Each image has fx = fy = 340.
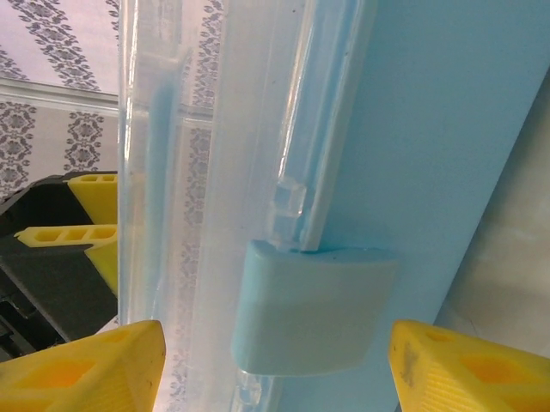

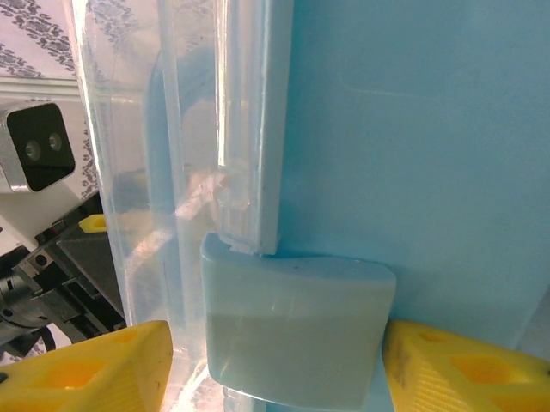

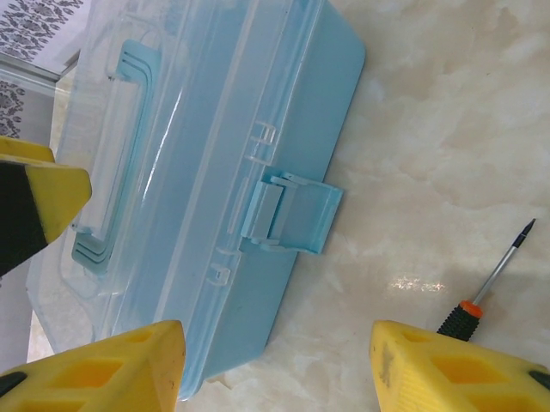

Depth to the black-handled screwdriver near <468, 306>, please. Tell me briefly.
About 16.9 cm.
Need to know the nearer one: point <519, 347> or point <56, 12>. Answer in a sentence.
Pretty sure it's point <519, 347>.
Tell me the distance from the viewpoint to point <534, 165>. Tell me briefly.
Somewhere near 16.4 cm.
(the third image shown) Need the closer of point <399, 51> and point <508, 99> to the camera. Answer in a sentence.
The nearer one is point <508, 99>.
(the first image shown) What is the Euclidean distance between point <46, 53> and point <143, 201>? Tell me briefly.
Approximately 67.3 cm.
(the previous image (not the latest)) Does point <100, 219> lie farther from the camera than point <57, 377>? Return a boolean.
True
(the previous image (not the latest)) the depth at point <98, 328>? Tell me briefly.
Roughly 17.6 cm from the viewpoint.
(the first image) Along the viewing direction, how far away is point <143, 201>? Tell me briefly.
11.5 cm from the camera.
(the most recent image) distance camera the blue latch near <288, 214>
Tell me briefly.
Somewhere near 20.0 cm.
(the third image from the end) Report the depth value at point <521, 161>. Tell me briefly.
Around 12.2 cm.
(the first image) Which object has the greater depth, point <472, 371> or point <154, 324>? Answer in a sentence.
Point <154, 324> is more distant.
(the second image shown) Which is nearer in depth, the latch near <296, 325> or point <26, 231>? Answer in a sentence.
That's the latch near <296, 325>.
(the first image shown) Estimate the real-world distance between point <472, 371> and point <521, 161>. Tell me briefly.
Estimated: 8.9 cm.
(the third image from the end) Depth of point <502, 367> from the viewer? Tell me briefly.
Roughly 6.8 cm from the viewpoint.
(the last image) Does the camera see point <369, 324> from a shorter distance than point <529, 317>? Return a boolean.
False
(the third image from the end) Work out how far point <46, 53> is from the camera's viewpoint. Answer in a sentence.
Point <46, 53> sits about 60.4 cm away.
